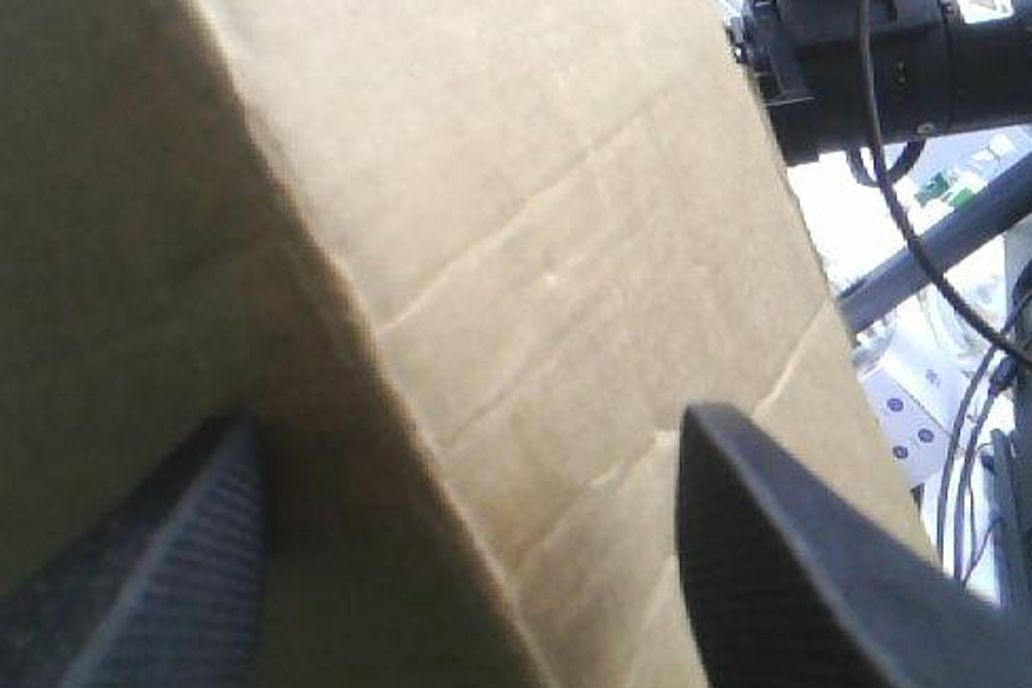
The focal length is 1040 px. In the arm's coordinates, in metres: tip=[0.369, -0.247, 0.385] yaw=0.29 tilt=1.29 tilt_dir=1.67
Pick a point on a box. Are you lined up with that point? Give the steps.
Box: pixel (338, 119)
Spot straight below the gripper: (473, 483)
Offset right in the image ≈ -0.032 m
Offset up in the image ≈ 0.023 m
Image right, in the arm's axes = (cos(yaw), sin(yaw)) = (cos(0.29), sin(0.29)) = (0.958, 0.286)
Image up, in the arm's axes = (-sin(yaw), cos(yaw)) = (-0.286, 0.958)
Move = offset right × image right + offset up × image up = -0.032 × (0.958, 0.286) + 0.023 × (-0.286, 0.958) = (-0.037, 0.013) m
Goal = tip + move = (0.369, -0.247) + (-0.037, 0.013) = (0.332, -0.234) m
Distance to move = √((-0.037)² + 0.013²) = 0.039 m
Lined up (within 0.02 m)? 0.039 ≥ 0.02, so no
